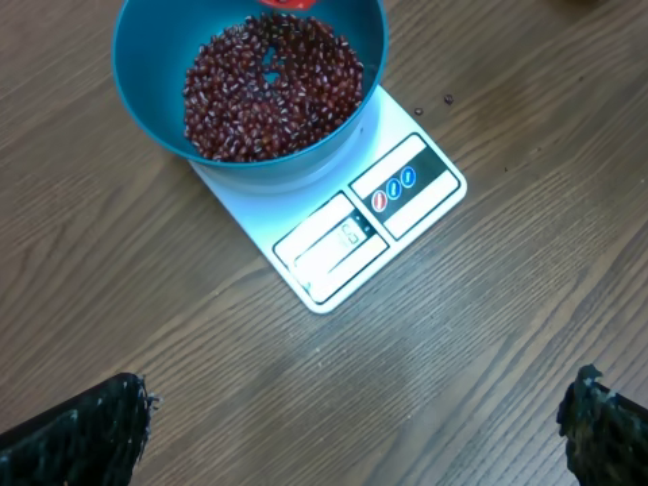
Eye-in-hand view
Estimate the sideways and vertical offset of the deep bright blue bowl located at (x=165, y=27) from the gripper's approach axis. 13.4 centimetres left and 7.4 centimetres up
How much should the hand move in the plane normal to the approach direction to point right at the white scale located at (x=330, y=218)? 2.3 centimetres left and 5.4 centimetres down
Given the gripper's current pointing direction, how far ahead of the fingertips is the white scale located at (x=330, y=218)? 23.1 centimetres
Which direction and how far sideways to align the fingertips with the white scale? 2.3 centimetres left
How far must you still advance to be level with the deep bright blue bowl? 26.3 centimetres
